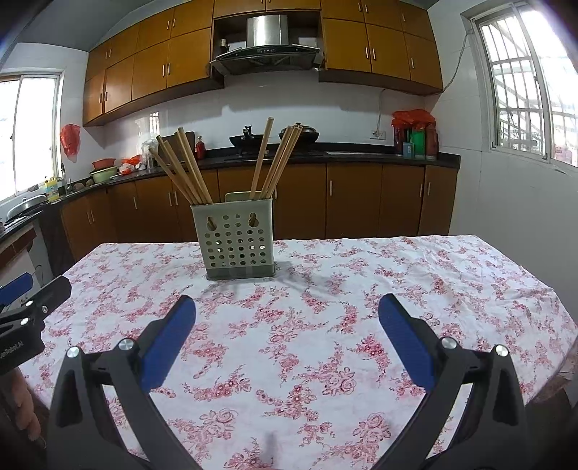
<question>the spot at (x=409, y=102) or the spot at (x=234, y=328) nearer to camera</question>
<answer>spot at (x=234, y=328)</answer>
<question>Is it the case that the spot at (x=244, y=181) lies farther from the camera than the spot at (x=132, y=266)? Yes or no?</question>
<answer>yes</answer>
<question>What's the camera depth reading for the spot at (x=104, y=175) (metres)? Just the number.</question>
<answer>1.67</answer>
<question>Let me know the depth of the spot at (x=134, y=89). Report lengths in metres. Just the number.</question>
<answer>1.32</answer>
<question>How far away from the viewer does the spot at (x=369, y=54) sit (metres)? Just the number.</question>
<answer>1.26</answer>
